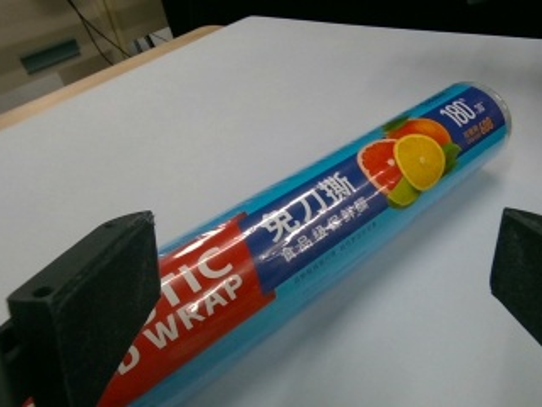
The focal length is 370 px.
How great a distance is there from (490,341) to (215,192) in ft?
0.610

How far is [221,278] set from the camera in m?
0.140

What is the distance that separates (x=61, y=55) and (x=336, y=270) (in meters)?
1.526

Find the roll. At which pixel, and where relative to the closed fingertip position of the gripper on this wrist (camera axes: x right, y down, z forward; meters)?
[326, 211], offset (0.010, -0.004, 0.048)

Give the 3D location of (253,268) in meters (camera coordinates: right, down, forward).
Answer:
(-0.007, 0.025, 0.144)

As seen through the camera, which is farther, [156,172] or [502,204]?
[156,172]

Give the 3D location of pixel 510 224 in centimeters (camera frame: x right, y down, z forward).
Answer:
(5.8, 0.5, 8.6)

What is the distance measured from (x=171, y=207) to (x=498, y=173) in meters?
0.226

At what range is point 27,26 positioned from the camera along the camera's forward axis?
123.9 centimetres

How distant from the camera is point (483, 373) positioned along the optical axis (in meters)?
0.151

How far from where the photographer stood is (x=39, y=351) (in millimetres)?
60

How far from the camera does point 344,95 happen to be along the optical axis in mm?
359

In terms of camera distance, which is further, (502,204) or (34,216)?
(34,216)

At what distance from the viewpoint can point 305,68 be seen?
1.384 feet

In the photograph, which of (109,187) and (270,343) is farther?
(109,187)

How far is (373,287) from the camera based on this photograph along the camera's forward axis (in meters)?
0.190

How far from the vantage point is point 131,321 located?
8.2cm

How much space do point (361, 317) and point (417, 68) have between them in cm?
31.7
